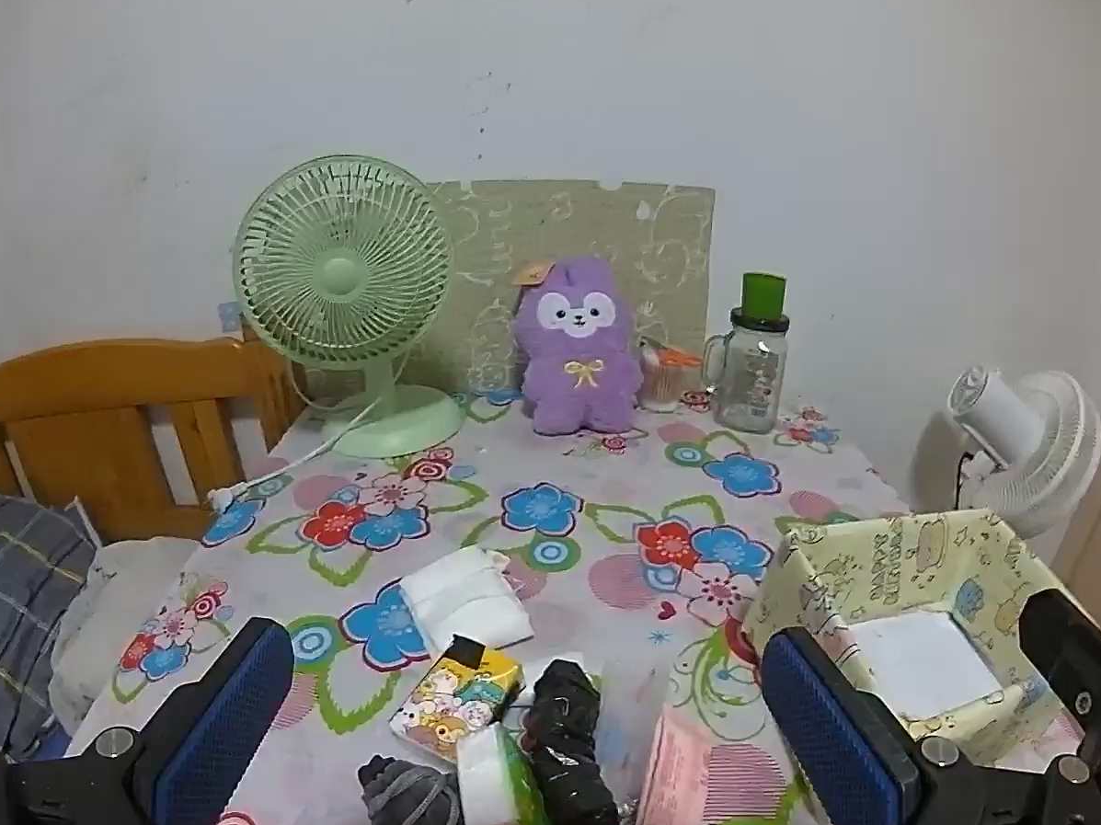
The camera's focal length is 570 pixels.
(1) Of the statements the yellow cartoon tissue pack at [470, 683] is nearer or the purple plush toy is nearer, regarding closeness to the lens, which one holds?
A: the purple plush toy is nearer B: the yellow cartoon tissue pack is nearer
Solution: B: the yellow cartoon tissue pack is nearer
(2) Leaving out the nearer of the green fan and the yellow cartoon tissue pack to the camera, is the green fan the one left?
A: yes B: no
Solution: A: yes
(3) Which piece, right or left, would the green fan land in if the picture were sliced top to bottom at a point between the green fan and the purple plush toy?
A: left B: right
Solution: A: left
